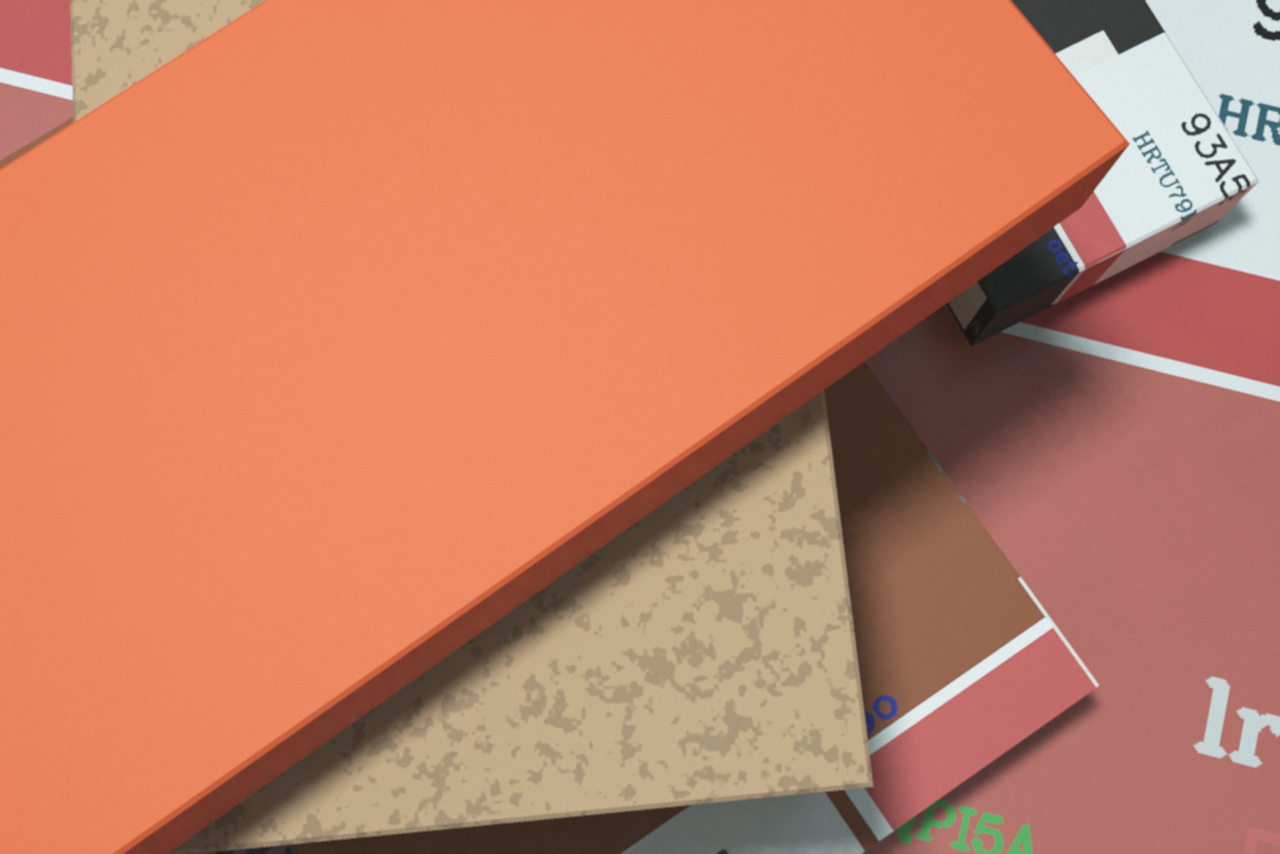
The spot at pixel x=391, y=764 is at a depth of 0.267 m.
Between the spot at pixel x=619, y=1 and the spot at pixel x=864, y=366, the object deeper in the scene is the spot at pixel x=864, y=366.
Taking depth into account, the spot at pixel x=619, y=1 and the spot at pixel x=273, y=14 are 0.057 m apart.
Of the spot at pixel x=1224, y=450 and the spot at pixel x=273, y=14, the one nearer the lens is the spot at pixel x=273, y=14.
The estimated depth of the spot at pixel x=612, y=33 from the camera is 0.262 m.
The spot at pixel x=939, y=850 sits 0.369 m from the camera.
